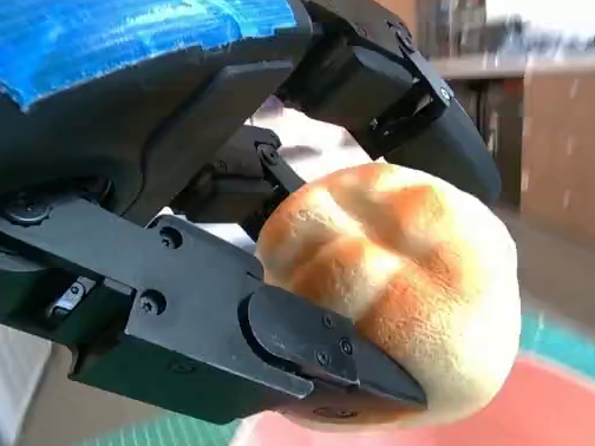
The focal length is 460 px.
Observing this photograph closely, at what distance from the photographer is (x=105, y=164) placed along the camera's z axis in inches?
2.55

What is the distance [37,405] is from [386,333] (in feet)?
4.14

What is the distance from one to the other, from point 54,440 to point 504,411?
102.6 cm

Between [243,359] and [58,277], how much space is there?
0.03m

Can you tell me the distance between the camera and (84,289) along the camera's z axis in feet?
0.21

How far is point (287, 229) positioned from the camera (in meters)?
0.11

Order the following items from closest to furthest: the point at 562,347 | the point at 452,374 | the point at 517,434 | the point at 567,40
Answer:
1. the point at 452,374
2. the point at 517,434
3. the point at 562,347
4. the point at 567,40

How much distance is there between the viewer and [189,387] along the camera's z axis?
7.4 cm

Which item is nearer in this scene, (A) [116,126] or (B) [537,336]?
(A) [116,126]

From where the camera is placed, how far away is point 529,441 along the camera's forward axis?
0.839ft

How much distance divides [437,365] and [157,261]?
0.200 feet

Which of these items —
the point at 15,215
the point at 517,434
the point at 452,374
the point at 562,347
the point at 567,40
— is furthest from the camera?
the point at 567,40

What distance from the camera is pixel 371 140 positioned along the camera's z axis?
130 millimetres

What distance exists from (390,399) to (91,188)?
6.8 cm

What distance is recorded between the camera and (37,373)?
3.756ft

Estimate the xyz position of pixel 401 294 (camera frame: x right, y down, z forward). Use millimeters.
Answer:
(22, 15, 97)

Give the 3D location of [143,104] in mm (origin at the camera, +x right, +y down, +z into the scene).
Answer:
(-20, -16, 60)

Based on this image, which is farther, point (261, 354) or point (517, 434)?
point (517, 434)

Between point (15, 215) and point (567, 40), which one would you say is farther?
point (567, 40)

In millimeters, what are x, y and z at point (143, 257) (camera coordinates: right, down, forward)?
(-23, 5, 68)

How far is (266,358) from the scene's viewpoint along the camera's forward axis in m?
0.08

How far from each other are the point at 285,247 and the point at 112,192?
0.158ft

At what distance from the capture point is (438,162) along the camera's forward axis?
0.449 feet
